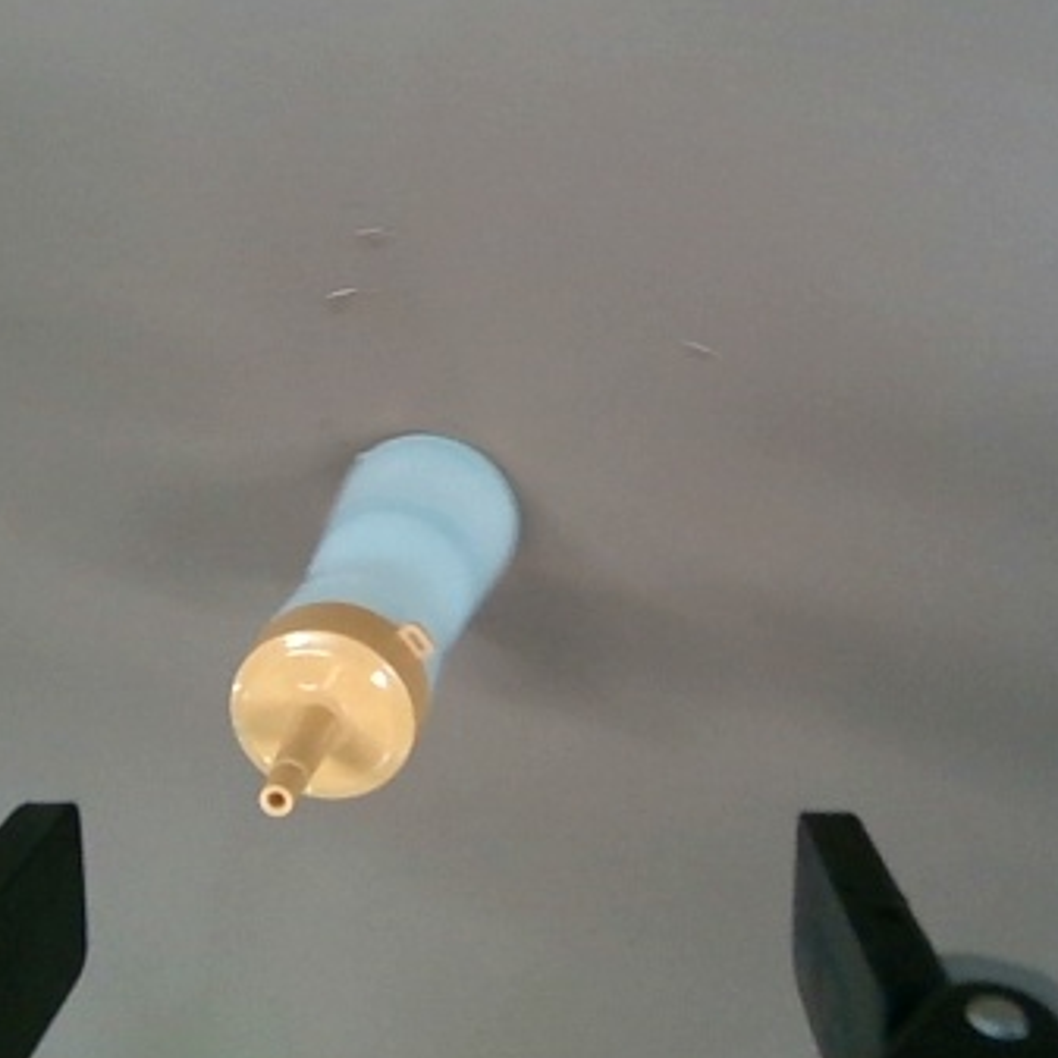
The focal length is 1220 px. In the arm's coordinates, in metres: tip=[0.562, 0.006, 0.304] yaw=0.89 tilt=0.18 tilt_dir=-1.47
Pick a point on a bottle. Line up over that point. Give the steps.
Bottle: at (397, 579)
Going straight down, the gripper lands at: (595, 356)
Offset right in the image ≈ -0.053 m
Offset up in the image ≈ -0.046 m
Image right, in the arm's axes = (cos(yaw), sin(yaw)) = (cos(0.89), sin(0.89)) = (0.629, 0.777)
Image up, in the arm's axes = (-sin(yaw), cos(yaw)) = (-0.777, 0.629)
Move = offset right × image right + offset up × image up = -0.053 × (0.629, 0.777) + (-0.046) × (-0.777, 0.629) = (0.002, -0.070) m
New position = tip + move = (0.562, 0.006) + (0.002, -0.070) = (0.564, -0.064) m
Length of the move = √(0.002² + (-0.070)²) = 0.070 m
Lined up to begin with (within 0.02 m)? 0.070 ≥ 0.02, so no
